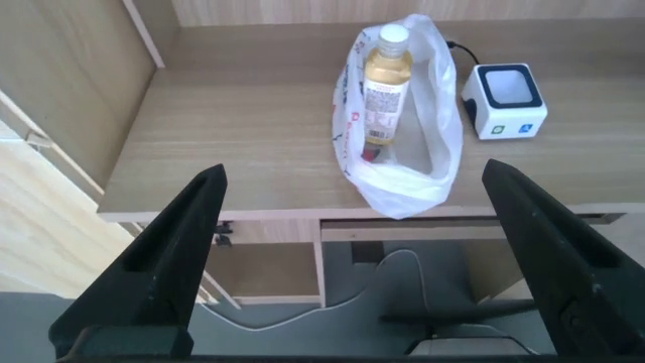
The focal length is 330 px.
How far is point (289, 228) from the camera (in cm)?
55.6
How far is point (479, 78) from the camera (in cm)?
53.7
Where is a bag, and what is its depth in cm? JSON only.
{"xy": [404, 183], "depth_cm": 40.5}
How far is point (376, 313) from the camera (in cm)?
108.1
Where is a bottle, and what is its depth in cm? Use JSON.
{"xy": [388, 66], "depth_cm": 42.7}
